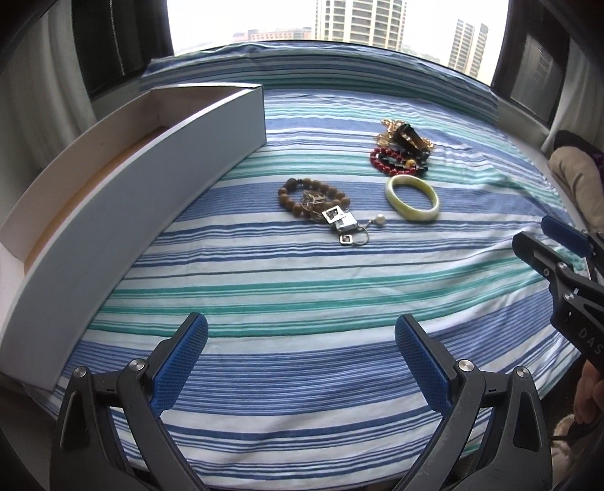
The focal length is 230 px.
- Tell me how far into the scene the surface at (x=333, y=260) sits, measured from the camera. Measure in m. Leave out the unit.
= 0.222
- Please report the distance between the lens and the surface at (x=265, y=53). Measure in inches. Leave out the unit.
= 17.3
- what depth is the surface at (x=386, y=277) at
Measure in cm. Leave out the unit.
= 21.1
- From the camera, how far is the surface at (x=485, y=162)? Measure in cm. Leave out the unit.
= 33.7
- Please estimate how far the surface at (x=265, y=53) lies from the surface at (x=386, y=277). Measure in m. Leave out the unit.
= 0.607
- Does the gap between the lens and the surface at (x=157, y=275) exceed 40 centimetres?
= Nope
